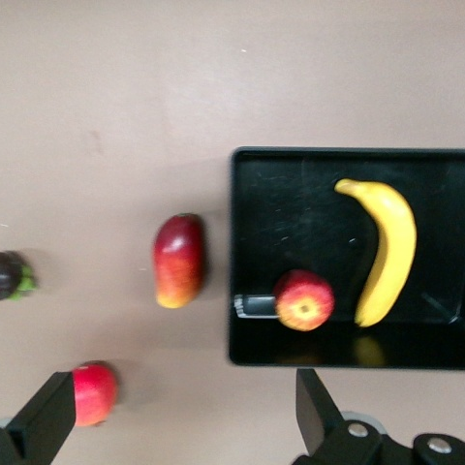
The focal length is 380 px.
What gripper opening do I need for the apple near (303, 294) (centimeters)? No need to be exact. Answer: A grasp on the apple near (303, 294) requires a jaw opening of about 7 cm.
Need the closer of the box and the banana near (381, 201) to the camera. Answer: Weighing the box against the banana near (381, 201) for camera distance, the nearer is the banana.
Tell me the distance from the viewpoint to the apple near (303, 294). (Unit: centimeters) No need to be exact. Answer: From the viewpoint of this photo, the apple near (303, 294) is 44 cm away.
